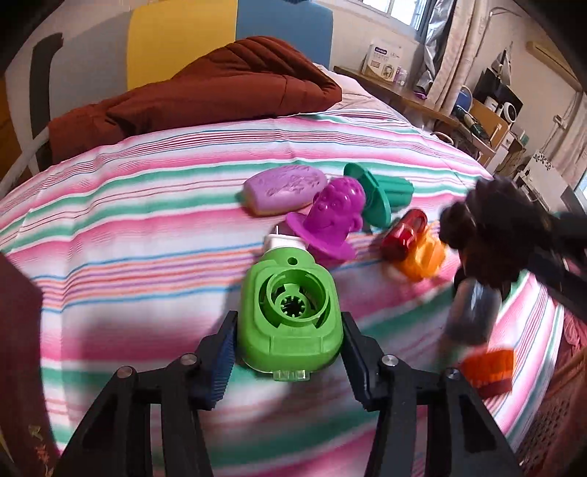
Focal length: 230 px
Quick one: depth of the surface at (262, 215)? about 17.3 cm
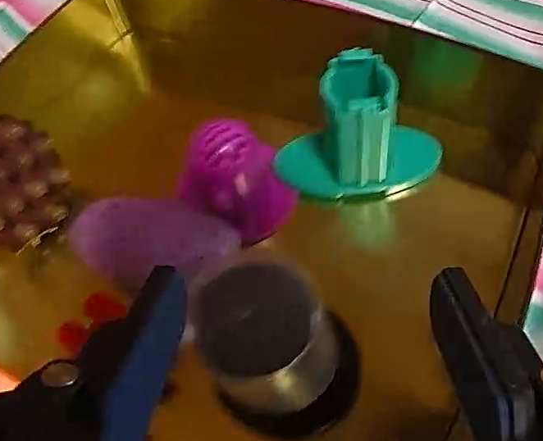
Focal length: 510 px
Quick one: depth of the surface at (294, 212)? about 22.7 cm
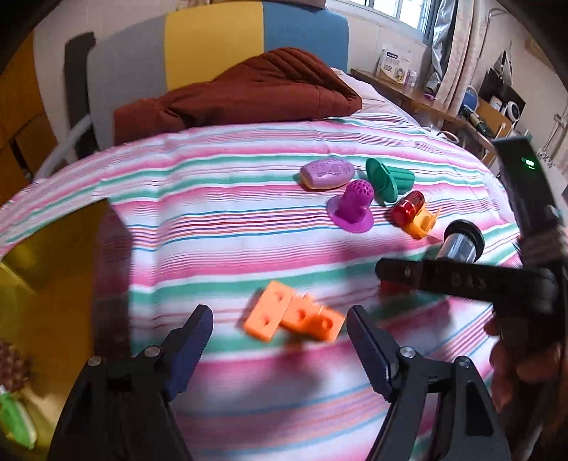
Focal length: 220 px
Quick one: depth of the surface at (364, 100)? about 47.2 cm
